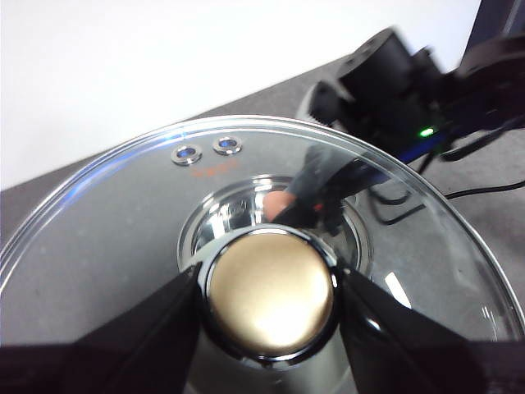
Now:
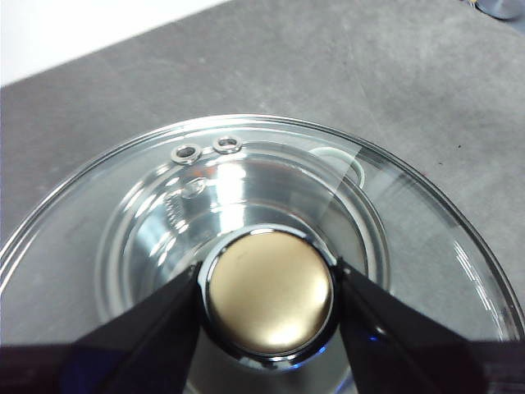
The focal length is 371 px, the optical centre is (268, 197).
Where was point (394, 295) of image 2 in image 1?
[390, 294]
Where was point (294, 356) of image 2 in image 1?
moved
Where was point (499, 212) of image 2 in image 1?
[483, 239]
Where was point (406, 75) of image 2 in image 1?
hidden
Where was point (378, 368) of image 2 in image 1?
on the gripper
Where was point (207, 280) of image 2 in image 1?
moved
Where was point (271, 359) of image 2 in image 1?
moved
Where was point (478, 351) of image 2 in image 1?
on the gripper
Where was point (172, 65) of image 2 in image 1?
hidden
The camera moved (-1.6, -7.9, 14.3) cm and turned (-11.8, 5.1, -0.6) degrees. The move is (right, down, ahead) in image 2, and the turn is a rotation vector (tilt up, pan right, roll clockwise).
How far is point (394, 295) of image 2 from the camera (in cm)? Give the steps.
Same point in image 1: (390, 294)
Lens distortion: small
Corrected for the turn = (390, 294) rotated by (11.8, -5.1, 0.6) degrees = (351, 215)
Parallax in y = 215 − 295 = -80 px
Pixels from centre = 215 − 197 = 18 px
Depth = (focal length × move down − pixels from centre × move ahead) / parallax = (371 × (-7.9) − 18 × 14.3) / (-80) = (-2930.9 − 257.4) / (-80) = -3188.3 / (-80) = 39.9 cm
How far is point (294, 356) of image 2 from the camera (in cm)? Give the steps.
Same point in image 1: it moved, so can't triangulate
Estimated depth ≈ 10.0 cm
